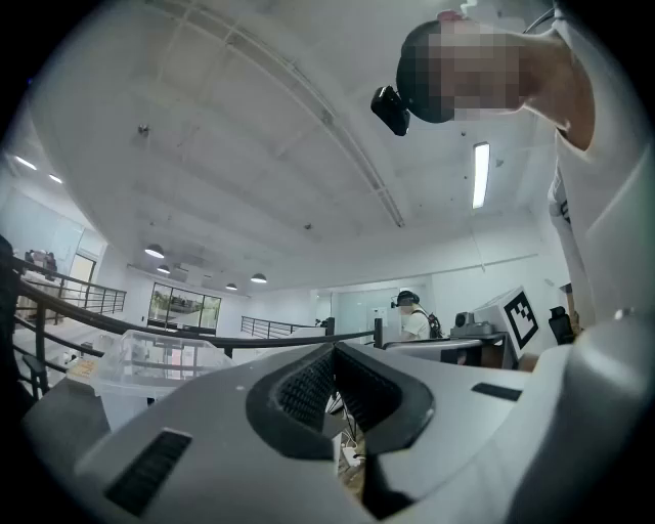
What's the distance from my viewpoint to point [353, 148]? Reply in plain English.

The distance from the camera to point [353, 148] is 188.5 cm.

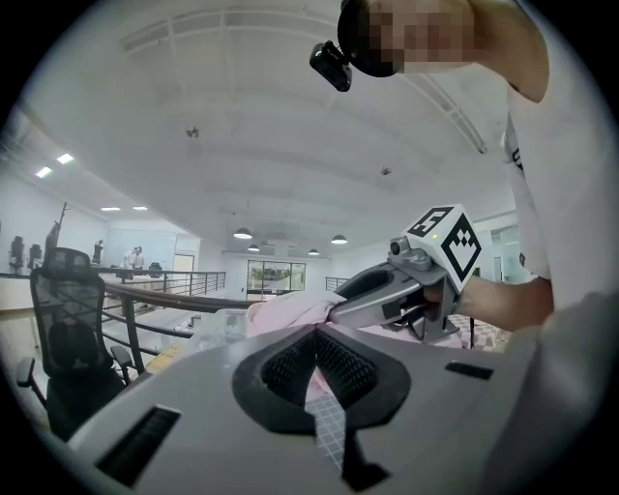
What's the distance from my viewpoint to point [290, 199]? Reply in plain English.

The distance from the camera to point [290, 199] is 446.2 cm.

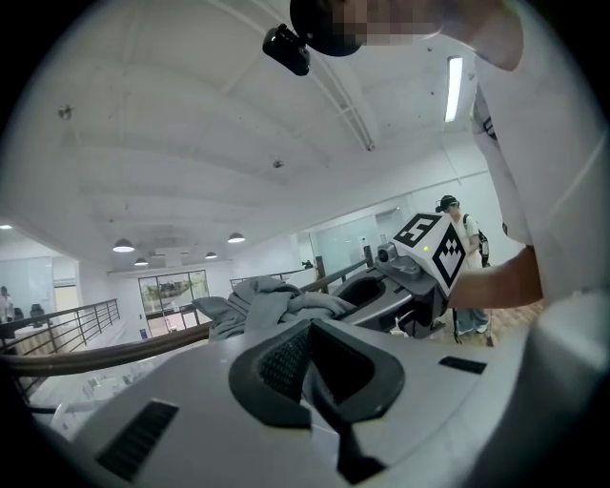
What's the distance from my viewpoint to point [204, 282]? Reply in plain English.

The distance from the camera to point [204, 282] is 592.1 cm.

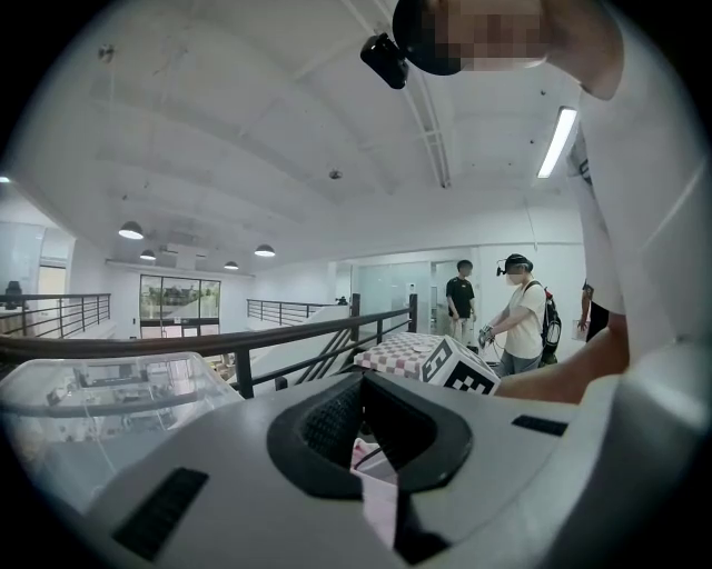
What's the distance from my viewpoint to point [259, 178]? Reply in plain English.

The distance from the camera to point [259, 178] is 280.8 cm.

